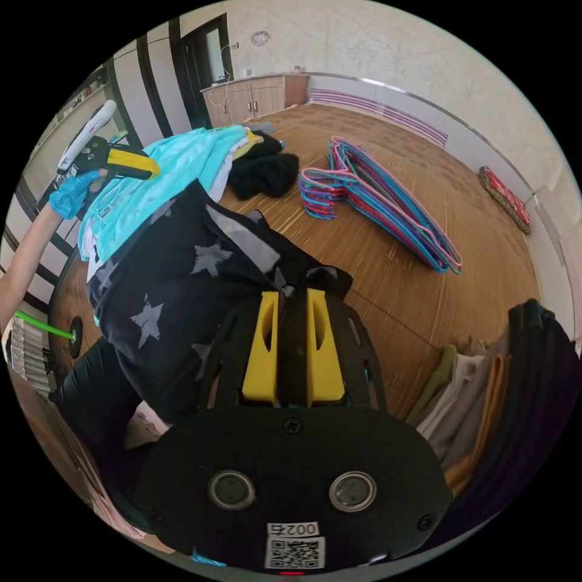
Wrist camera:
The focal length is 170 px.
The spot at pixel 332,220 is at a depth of 13 inches.
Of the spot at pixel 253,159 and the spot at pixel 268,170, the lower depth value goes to the spot at pixel 268,170.
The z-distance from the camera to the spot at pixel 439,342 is 9 inches.
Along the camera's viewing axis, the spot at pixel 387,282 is 11 inches out.
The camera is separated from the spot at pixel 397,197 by 12 inches.
